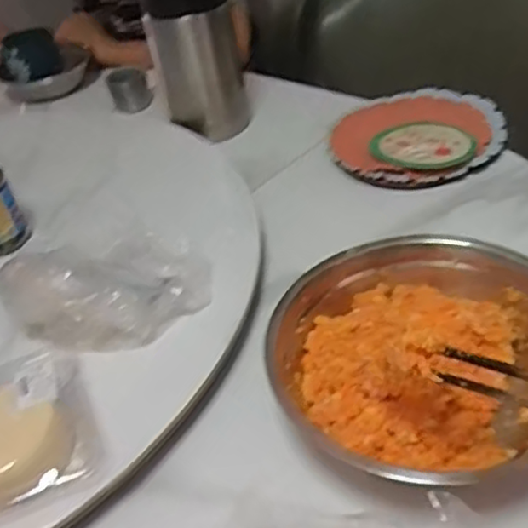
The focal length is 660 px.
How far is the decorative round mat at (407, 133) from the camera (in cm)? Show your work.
Endpoints: (331, 157), (506, 122)
Real size ~ 21.7 cm
Size in the image = sqrt((506 - 331)**2 + (157 - 122)**2) = 178 px
Depth = focal length * real size / size in the image = 660 * 21.7 / 178 = 80.5 cm
